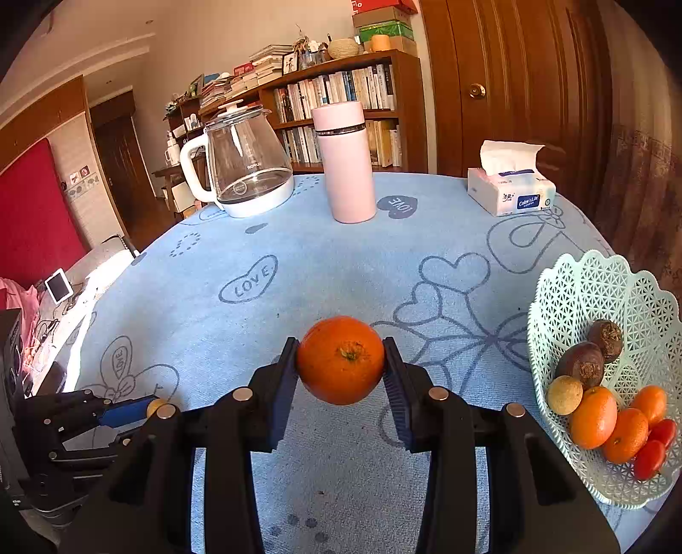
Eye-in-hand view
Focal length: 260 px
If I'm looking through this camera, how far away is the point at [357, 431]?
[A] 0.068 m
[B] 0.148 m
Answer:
B
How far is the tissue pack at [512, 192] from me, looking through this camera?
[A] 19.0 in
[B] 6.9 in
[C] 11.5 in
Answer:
C
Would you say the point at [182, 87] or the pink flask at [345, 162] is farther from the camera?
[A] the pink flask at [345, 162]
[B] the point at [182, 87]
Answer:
B
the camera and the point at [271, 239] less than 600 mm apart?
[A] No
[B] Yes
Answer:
B
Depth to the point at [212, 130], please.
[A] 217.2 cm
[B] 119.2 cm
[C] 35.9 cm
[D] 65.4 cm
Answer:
C
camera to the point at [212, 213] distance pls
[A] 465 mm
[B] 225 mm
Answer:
A
